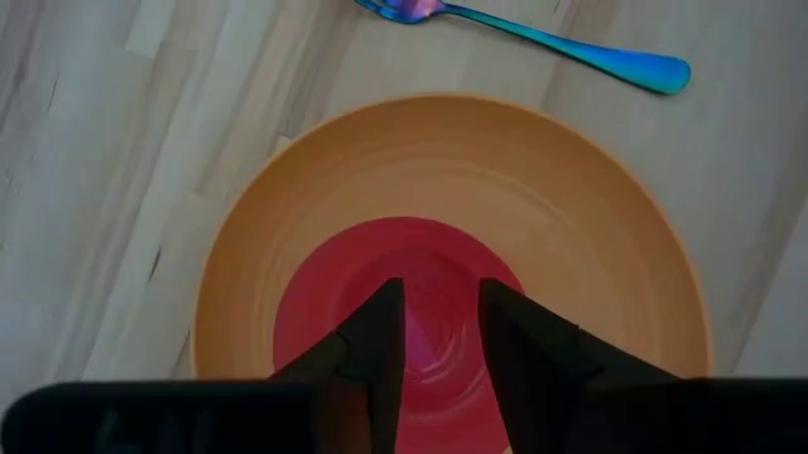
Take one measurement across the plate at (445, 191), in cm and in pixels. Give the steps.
Actual size ≈ 23.3 cm
Opposite edges: (206, 270), (693, 277)
Size in the image = √((693 − 206)² + (277 − 270)²) = 487 px
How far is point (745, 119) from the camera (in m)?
0.208
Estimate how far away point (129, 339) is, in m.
0.250
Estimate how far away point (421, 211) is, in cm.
22.2
